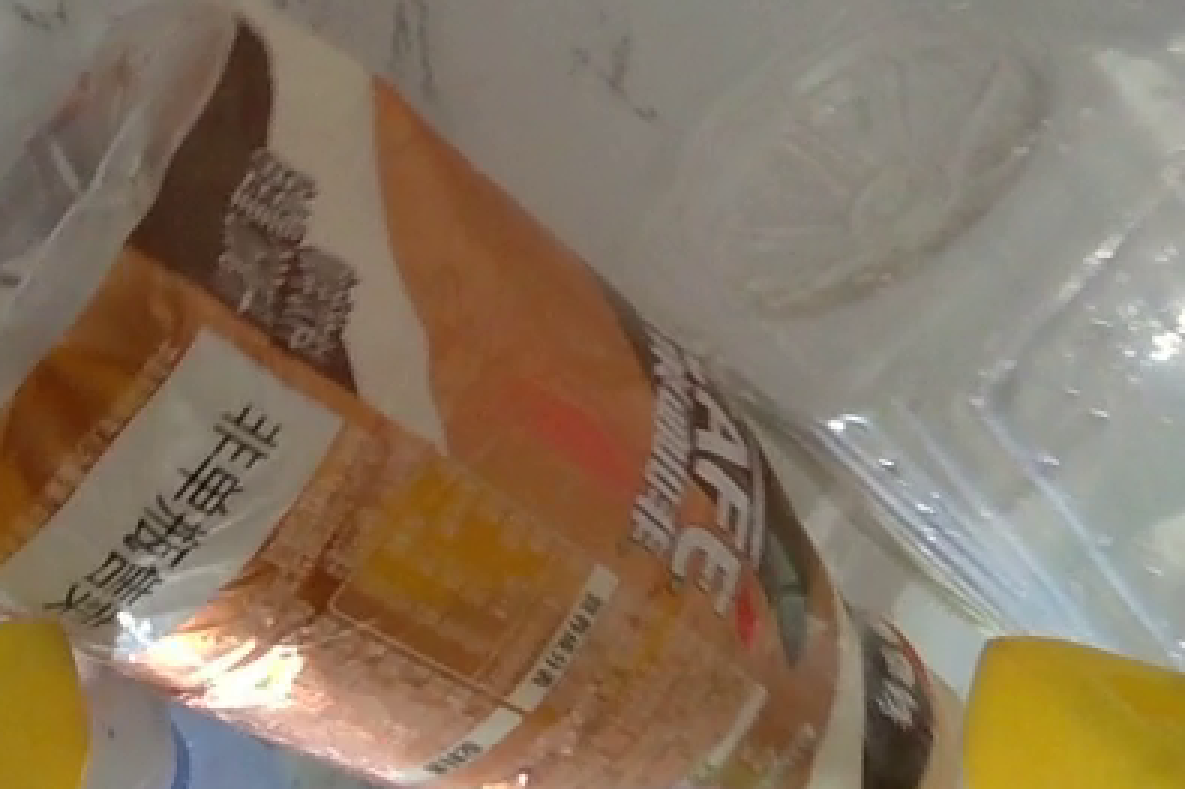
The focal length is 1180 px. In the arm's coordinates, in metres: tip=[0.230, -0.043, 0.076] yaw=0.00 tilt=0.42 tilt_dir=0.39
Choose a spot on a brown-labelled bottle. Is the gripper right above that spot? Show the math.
Brown-labelled bottle: at (448, 550)
Where the gripper would land: (484, 625)
Error right in the image ≈ -0.003 m
Error up in the image ≈ 0.008 m
Image right, in the arm's axes = (cos(yaw), sin(yaw)) = (cos(0.00), sin(0.00)) = (1.000, 0.000)
Image up, in the arm's axes = (-sin(yaw), cos(yaw)) = (0.000, 1.000)
Move = error right × image right + error up × image up = -0.003 × (1.000, 0.000) + 0.008 × (0.000, 1.000) = (-0.003, 0.008) m
Goal = tip + move = (0.230, -0.043) + (-0.003, 0.008) = (0.227, -0.035) m
Length of the move = √((-0.003)² + 0.008²) = 0.009 m
Lined up (within 0.02 m)? 0.009 < 0.02, so yes
